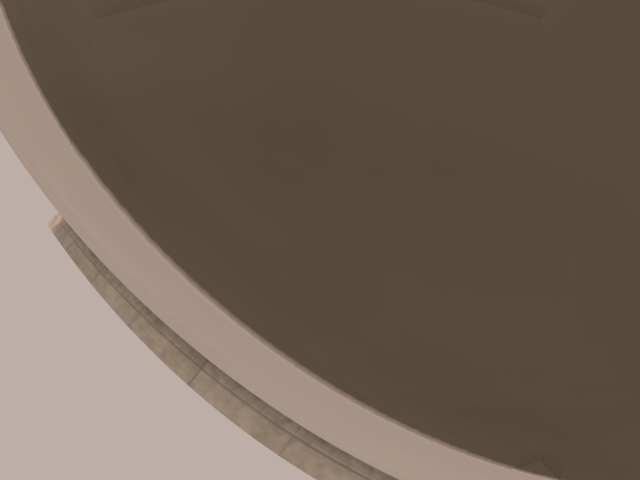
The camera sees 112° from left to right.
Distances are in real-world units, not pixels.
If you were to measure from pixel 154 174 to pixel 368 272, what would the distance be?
0.807ft

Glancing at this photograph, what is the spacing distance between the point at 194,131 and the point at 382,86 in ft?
0.476

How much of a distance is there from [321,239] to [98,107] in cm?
28.5

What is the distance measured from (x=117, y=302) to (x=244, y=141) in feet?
5.847

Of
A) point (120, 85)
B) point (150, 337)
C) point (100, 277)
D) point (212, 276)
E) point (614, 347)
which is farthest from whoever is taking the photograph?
point (100, 277)

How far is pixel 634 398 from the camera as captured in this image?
0.130m

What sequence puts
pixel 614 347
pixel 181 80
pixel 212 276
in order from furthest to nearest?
pixel 212 276 → pixel 181 80 → pixel 614 347

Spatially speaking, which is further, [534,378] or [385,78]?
[534,378]

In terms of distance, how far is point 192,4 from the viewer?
120mm

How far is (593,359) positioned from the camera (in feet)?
0.444

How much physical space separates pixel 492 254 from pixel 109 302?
6.313 feet

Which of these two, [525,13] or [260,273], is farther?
[260,273]

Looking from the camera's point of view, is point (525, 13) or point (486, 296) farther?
point (486, 296)

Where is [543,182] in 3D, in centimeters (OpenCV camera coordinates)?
(7.9, -2.0, 9.6)

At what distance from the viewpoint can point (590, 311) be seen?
11.7 centimetres

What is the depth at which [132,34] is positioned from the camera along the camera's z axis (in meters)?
0.158

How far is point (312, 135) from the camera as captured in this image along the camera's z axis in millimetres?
147

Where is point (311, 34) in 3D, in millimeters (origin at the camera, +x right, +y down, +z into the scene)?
(-3, -77, 106)

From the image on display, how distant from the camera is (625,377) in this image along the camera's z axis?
12.5 centimetres

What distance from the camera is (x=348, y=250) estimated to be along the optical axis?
204 mm

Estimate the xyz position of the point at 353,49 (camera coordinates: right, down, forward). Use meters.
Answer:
(0.012, -0.068, 0.103)

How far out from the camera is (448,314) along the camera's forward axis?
0.191m

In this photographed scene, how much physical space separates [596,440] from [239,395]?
125.5 cm
